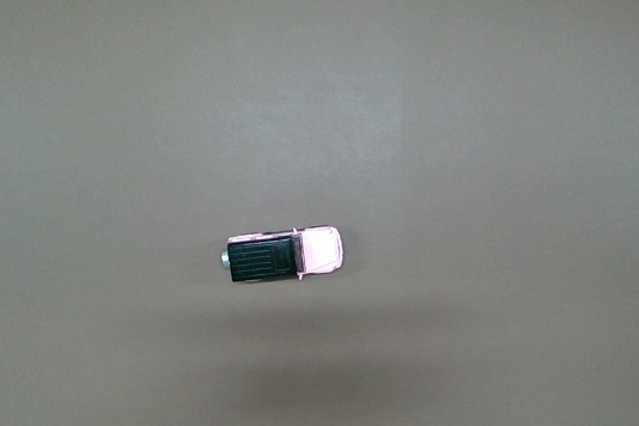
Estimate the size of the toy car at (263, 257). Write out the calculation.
Real span ≈ 13.1 cm
Edge pixels: (221, 262), (342, 249)
Span in the image = √((342 - 221)² + (262 - 249)²) = 122 px
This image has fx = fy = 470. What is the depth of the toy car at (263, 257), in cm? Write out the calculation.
Depth = focal length × real span / span in the image = 470 × 13.1 / 122 = 50.5 cm
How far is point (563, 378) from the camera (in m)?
0.56
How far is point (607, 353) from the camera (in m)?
0.56
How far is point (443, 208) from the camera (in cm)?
52.7
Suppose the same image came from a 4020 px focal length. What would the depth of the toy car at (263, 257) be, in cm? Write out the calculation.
Depth = focal length × real span / span in the image = 4020 × 13.1 / 122 = 431.7 cm
